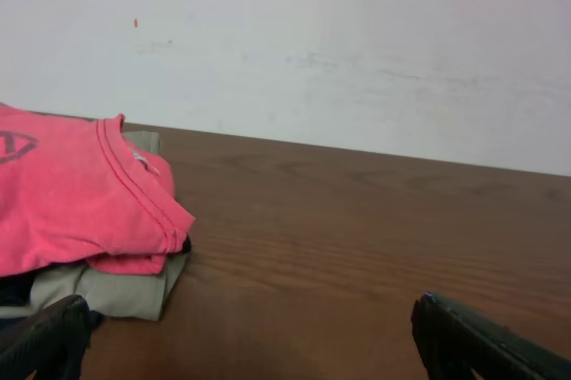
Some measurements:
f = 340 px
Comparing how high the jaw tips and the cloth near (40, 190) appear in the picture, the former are lower.
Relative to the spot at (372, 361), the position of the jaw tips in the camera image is higher.
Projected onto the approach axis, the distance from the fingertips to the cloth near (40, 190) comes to 5.6 inches.
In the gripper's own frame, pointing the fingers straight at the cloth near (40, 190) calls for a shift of 5.8 inches to the left and 1.3 inches down.
